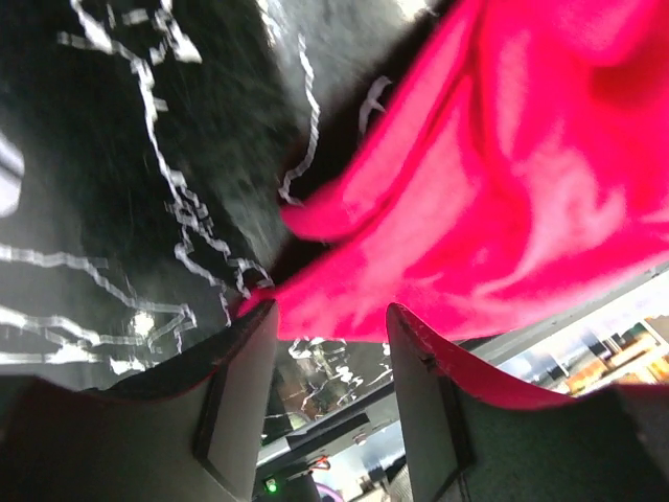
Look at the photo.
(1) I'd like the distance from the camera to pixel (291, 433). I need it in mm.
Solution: The camera is 316 millimetres from pixel (291, 433).
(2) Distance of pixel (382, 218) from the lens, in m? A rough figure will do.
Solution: About 0.13 metres from the camera.
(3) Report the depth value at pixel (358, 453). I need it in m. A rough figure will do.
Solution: Depth: 0.54 metres.
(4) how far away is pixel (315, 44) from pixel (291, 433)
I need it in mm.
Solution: 297 millimetres or so.
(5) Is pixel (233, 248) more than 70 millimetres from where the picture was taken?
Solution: yes
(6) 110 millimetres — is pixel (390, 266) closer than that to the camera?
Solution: no
